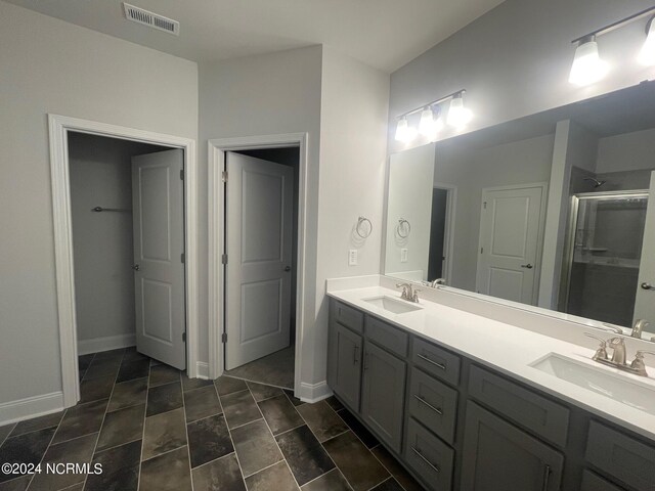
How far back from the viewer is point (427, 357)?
1337 mm

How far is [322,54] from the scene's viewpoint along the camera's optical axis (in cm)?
196

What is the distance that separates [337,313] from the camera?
2031 millimetres

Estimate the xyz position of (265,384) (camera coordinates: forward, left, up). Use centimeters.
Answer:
(235, 53, -119)

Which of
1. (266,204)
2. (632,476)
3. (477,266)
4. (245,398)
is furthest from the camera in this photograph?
(266,204)

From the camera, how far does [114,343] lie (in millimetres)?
2863

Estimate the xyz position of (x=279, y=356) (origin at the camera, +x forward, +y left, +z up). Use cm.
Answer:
(283, 49, -115)

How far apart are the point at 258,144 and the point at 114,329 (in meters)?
2.50

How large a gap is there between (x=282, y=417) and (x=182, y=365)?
44.8 inches

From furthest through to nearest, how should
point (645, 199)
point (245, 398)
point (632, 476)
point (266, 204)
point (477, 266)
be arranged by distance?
point (266, 204), point (245, 398), point (477, 266), point (645, 199), point (632, 476)

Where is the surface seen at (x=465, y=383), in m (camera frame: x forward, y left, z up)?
(1.17, -0.59, -0.59)

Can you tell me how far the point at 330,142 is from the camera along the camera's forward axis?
2039 mm

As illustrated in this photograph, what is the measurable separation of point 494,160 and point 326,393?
2084mm

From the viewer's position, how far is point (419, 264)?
2150 millimetres

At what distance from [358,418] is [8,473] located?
196 centimetres

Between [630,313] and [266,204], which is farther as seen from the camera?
[266,204]

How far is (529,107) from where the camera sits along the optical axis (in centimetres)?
147

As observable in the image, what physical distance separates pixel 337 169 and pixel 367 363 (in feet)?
4.58

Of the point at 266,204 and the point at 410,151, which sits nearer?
the point at 410,151

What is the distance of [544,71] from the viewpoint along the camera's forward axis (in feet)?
4.61

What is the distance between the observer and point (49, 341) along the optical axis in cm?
192

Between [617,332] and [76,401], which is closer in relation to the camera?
[617,332]

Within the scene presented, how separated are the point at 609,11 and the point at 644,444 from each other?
167 centimetres
